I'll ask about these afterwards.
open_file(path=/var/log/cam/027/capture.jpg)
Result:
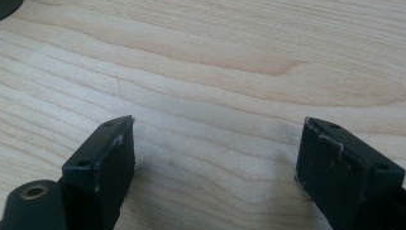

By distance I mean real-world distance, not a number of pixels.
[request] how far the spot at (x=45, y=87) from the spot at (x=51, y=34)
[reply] My estimate is 3.5 centimetres.
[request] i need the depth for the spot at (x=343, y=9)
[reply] Estimated at 15.9 centimetres.
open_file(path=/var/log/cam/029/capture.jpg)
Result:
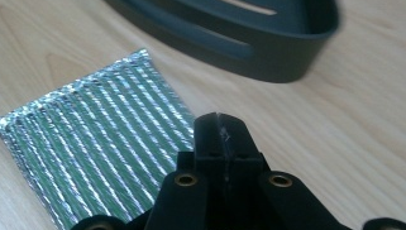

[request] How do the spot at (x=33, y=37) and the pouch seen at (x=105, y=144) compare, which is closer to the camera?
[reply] The pouch seen at (x=105, y=144) is in front.
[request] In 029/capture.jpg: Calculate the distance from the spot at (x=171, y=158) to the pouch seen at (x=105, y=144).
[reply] About 3.7 centimetres apart.
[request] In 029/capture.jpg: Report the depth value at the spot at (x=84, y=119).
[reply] About 15.2 centimetres from the camera.
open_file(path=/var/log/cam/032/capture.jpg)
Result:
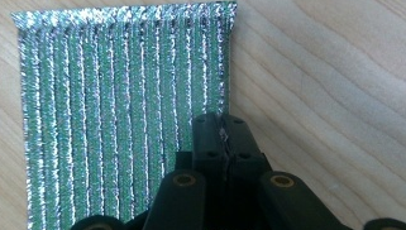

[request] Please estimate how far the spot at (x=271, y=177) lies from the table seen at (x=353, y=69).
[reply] I'd say 7.0 centimetres.
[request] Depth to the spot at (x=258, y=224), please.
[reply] Maybe 7.4 centimetres.
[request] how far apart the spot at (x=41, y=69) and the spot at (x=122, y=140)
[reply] That's roughly 4.5 centimetres.
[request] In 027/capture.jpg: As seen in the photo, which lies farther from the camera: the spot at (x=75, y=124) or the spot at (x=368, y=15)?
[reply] The spot at (x=368, y=15) is deeper.
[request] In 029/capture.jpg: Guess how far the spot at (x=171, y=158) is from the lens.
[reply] It's about 14.5 centimetres away.
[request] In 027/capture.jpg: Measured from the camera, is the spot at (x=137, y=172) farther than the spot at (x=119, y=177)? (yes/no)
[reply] Yes
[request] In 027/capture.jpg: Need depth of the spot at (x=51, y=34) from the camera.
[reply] Close to 14.1 centimetres.
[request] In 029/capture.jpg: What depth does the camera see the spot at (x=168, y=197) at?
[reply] About 6.6 centimetres.
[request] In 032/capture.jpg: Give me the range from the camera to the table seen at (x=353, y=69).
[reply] Depth: 11.7 centimetres.
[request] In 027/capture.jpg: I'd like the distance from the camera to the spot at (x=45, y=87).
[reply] About 12.3 centimetres.
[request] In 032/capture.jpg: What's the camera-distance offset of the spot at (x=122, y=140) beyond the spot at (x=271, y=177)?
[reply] The gap is 3.3 centimetres.
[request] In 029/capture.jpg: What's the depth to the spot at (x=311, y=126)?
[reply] It's roughly 17.5 centimetres from the lens.
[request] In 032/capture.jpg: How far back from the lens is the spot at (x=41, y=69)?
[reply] Roughly 10.9 centimetres from the viewpoint.
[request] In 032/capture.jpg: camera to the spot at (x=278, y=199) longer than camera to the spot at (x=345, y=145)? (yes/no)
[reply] No
